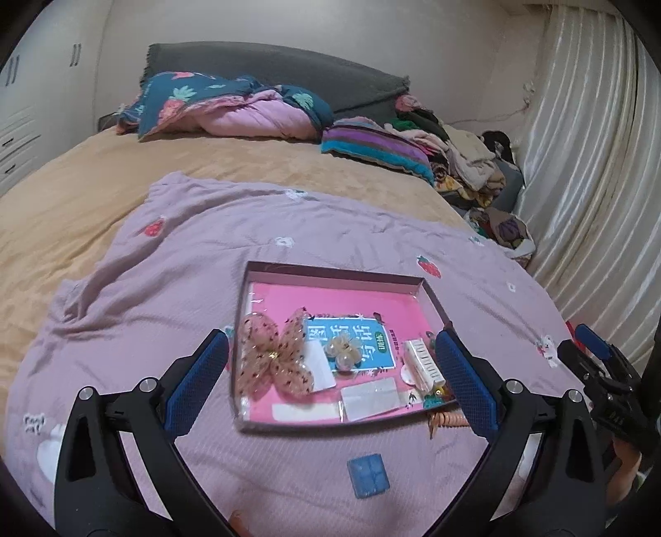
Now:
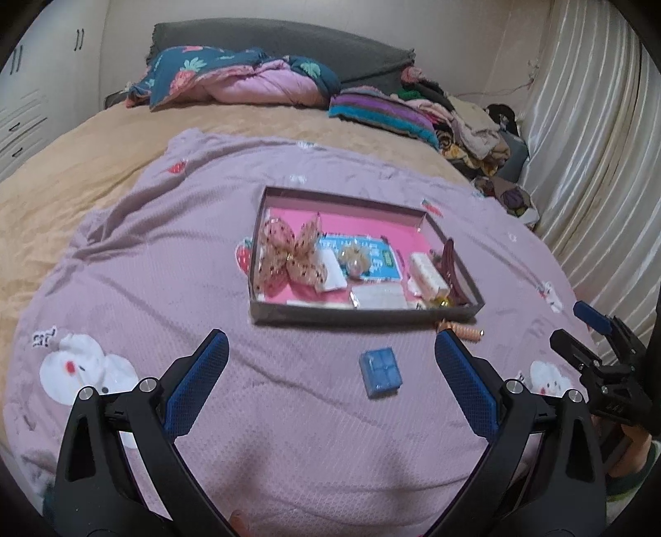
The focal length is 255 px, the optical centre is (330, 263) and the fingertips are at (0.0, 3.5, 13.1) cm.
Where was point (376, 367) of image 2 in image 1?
[363, 475]
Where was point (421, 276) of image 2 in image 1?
[416, 367]
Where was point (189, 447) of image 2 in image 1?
out of view
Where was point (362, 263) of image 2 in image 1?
[352, 358]
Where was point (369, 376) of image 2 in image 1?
[356, 484]
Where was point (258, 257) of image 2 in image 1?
[240, 355]
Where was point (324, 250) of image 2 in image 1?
[311, 342]
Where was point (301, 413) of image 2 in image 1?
[290, 515]
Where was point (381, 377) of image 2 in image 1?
[368, 484]
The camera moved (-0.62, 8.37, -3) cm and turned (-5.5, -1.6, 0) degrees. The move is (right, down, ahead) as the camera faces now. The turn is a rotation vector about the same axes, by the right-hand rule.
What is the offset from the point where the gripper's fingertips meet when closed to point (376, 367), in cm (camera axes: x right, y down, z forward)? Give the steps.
Match in image 1: (363, 475)
Lens distortion: too large to triangulate
Depth by eye ≈ 22.5 cm
Right of the camera ≈ 4.4 cm
Down from the camera ≈ 9.9 cm
Offset = (right, down, depth) - fingertips = (4.4, 9.9, 22.5) - (0.0, 3.5, 13.1) = (4.4, 6.4, 9.4) cm
Between the fingers? no
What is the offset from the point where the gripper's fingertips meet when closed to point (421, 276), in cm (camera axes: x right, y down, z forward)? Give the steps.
Match in image 1: (416, 367)
Lens distortion: too large to triangulate
Depth by eye ≈ 32.4 cm
Right of the camera ≈ 12.2 cm
Down from the camera ≈ 1.8 cm
Offset = (right, down, depth) - fingertips = (12.2, 1.8, 32.4) - (0.0, 3.5, 13.1) = (12.2, -1.7, 19.3) cm
Between the fingers? no
